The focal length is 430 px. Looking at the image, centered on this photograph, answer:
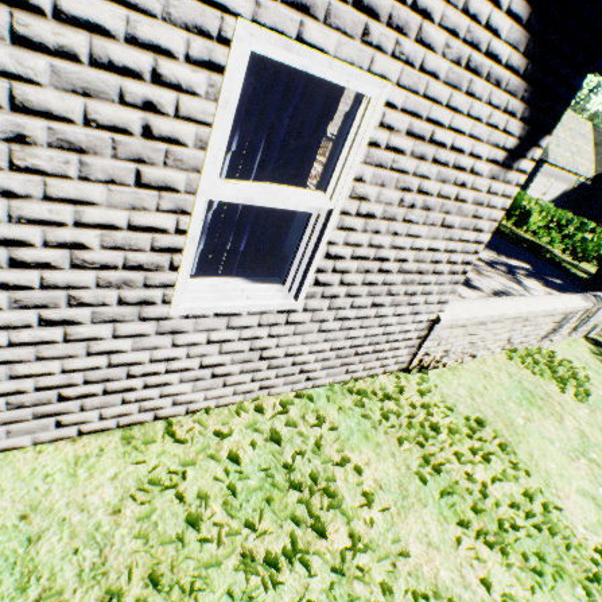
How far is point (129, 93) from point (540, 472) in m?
4.79

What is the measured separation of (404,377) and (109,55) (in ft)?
13.6

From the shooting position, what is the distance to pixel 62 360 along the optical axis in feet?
7.88

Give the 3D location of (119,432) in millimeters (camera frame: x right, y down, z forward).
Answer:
(-1300, 947, 3009)

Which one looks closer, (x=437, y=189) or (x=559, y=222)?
(x=437, y=189)

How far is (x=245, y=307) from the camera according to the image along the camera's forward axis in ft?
9.69

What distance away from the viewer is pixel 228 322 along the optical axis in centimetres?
296

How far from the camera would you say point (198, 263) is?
2974mm

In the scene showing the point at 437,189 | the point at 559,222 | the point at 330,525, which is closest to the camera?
the point at 330,525

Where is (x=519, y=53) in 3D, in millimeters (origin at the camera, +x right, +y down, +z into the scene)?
(1480, -1678, 3037)

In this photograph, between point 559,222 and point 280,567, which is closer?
point 280,567

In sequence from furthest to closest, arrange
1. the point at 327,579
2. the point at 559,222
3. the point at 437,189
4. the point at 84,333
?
the point at 559,222 → the point at 437,189 → the point at 327,579 → the point at 84,333

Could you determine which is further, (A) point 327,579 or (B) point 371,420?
(B) point 371,420

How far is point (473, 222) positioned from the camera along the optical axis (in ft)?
13.0

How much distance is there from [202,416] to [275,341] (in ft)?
2.72

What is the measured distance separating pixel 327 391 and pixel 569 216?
21.2m

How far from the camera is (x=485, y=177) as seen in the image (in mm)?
3663

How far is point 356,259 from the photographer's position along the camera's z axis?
3.34 metres

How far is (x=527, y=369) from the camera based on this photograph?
614 centimetres

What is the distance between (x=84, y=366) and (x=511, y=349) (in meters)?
5.89

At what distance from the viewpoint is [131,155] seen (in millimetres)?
1996

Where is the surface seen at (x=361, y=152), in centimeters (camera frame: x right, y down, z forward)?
(37, -92, 274)

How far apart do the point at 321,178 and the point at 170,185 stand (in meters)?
10.7
